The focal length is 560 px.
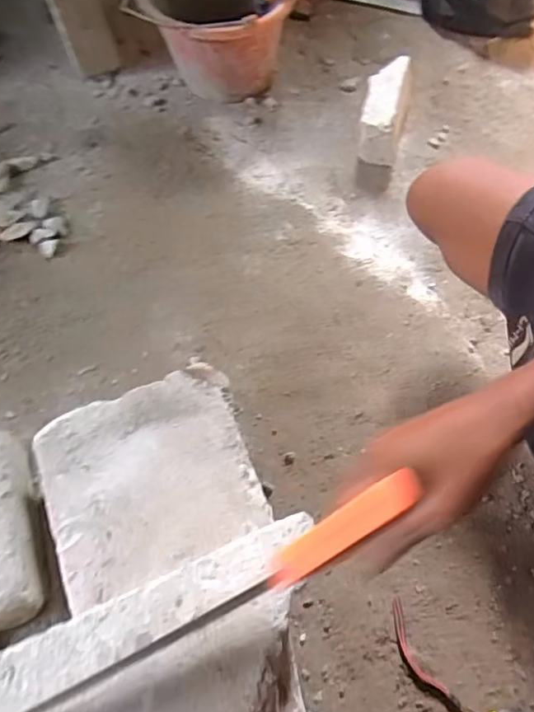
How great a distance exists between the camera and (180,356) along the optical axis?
760mm

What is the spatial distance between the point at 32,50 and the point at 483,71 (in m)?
0.88

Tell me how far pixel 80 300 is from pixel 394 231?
1.546ft

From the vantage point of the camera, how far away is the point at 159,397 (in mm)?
641

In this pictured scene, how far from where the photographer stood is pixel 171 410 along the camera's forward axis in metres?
0.64

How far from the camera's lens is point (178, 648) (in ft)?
1.52

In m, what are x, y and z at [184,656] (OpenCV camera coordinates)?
(-0.061, 0.233, 0.460)

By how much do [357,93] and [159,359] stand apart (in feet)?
2.01

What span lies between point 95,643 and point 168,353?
1.238 feet

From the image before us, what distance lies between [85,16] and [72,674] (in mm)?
980

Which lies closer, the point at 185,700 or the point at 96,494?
the point at 185,700

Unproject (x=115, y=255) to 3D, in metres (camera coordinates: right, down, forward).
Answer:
(-0.217, -0.152, 0.854)

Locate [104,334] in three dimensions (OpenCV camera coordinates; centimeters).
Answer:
(-21.6, -3.3, 79.8)

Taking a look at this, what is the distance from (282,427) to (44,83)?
0.79 m

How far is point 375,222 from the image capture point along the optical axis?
2.777ft

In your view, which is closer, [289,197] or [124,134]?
[289,197]

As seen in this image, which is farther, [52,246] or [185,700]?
[52,246]

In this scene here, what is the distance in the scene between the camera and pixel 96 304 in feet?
2.69

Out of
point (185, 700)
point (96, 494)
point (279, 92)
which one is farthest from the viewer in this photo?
point (279, 92)

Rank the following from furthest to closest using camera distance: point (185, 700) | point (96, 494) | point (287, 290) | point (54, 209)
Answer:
point (54, 209), point (287, 290), point (96, 494), point (185, 700)

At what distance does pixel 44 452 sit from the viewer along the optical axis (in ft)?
2.05

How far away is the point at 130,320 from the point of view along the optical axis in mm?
807

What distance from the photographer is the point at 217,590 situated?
47.8 centimetres
